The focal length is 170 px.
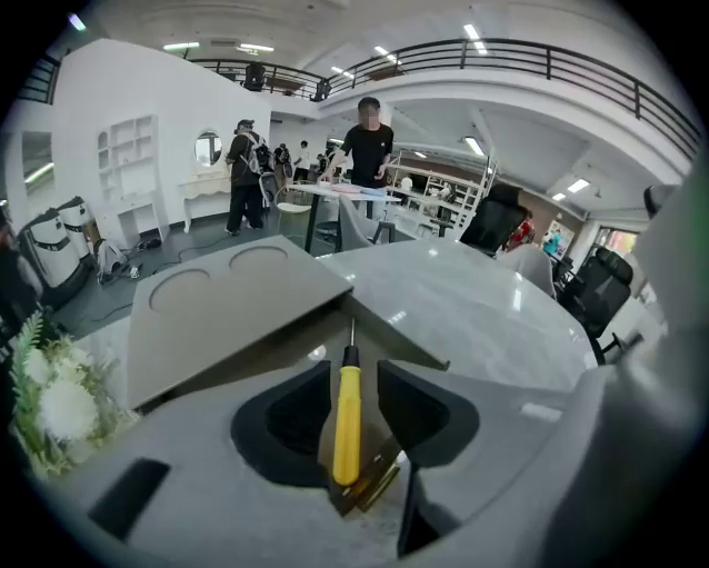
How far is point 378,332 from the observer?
7.17 inches

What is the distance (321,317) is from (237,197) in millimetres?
2597

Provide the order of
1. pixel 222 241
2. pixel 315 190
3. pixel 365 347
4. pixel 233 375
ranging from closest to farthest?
pixel 233 375, pixel 365 347, pixel 315 190, pixel 222 241

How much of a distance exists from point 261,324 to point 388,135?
1.886 m

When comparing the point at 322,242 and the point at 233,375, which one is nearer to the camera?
the point at 233,375

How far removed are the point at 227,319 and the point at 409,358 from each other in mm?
181

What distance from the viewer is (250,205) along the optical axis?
2096 millimetres

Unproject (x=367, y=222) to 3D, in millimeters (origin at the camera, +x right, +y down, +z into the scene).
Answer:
(79, -381, 1002)

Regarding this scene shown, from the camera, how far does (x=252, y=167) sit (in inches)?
68.21

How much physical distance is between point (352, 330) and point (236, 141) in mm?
2787

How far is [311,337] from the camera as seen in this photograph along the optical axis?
6.86 inches

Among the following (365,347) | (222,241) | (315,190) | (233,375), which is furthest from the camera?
(222,241)

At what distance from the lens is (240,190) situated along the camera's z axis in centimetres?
184.2

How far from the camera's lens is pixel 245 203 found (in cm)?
201.7

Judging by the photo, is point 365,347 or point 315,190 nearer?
point 365,347

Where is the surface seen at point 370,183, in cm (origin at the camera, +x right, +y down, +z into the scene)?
(16.6, -103.4, 156.9)

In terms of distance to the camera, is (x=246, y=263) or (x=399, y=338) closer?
(x=399, y=338)

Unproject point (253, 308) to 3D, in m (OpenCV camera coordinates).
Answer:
(-0.095, 0.024, 0.145)

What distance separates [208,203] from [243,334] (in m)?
3.563

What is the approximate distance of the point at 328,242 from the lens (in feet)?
7.478

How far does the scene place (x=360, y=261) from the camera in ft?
1.138

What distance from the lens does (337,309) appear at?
0.687ft

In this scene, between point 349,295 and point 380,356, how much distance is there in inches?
3.01
